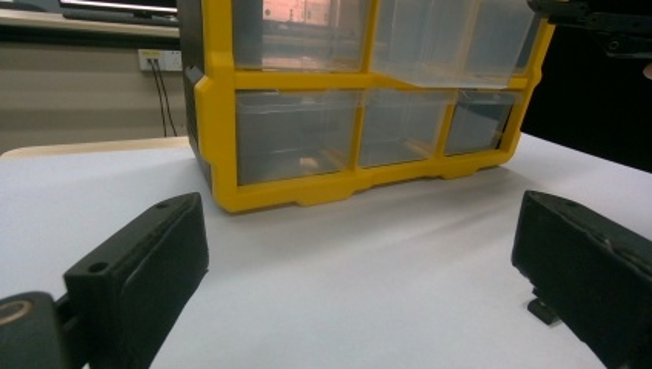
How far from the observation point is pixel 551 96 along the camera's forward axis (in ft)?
3.410

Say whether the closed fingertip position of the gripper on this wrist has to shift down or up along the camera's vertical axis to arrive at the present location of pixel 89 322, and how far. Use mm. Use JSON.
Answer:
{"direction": "down", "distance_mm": 17}

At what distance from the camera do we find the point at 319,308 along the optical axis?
207 mm

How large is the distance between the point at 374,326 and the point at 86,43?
1.408m

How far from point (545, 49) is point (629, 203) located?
0.207 meters

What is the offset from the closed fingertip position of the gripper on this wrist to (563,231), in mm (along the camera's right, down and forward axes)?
(45, 3, -37)

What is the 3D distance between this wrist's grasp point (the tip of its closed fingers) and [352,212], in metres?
0.202

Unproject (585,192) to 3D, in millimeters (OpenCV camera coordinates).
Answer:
(317, 10, 405)

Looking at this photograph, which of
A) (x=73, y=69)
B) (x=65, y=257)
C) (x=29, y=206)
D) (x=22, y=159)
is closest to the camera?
(x=65, y=257)

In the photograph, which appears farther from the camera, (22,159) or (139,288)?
(22,159)

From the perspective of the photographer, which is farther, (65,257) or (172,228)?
(65,257)

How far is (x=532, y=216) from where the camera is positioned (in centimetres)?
8.6

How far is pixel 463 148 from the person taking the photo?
416 mm

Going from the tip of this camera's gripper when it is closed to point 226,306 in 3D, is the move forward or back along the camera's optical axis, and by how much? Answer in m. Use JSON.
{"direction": "forward", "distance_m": 0.088}

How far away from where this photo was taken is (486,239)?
0.295m

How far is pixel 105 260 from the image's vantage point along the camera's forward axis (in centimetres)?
6.2

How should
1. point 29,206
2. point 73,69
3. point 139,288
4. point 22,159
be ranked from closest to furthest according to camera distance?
point 139,288 → point 29,206 → point 22,159 → point 73,69

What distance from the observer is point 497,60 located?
294mm

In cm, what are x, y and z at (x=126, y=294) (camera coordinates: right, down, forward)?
(-3.7, 2.0, 6.1)

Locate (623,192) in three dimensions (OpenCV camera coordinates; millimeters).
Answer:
(373, 10, 416)

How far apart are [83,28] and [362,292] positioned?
4.445 feet

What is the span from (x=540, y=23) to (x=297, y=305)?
41.5 cm

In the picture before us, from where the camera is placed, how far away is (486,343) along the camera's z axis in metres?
0.195

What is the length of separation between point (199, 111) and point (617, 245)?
0.238 metres

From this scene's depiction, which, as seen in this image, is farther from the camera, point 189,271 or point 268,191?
point 268,191

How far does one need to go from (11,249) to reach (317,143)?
0.781 feet

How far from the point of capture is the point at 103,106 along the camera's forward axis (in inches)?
49.61
